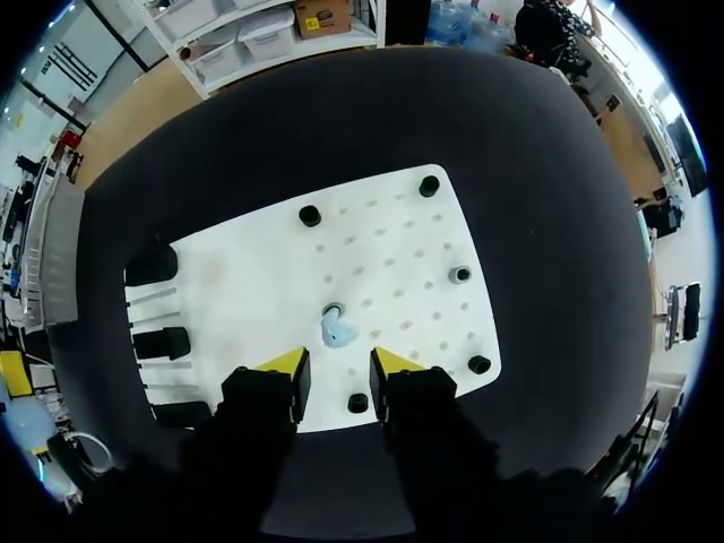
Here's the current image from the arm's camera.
Input: distance camera point <292, 279>
I need it in m.
Output: Roughly 0.148 m from the viewpoint.
Input: How far from the camera would you say the board @ <396, 250> is (m)?
Output: It's about 0.146 m away.
Input: In the actual world, the board @ <396, 250> is how far from the small pale blue earbud @ <336, 330> (m)?
Output: Looks like 0.061 m.
Input: The small pale blue earbud @ <336, 330>: more than 0.08 m from the lens or not? Write 1 for yes and 0 for no.
Output: 1
Input: When you look at this picture and think about how far things are from the camera, which would you say is nearer, point <205, 336> or point <210, 151>?
Output: Looks like point <205, 336>.
Input: What depth does the camera see point <203, 267> at (m)?
Output: 0.153 m or so.
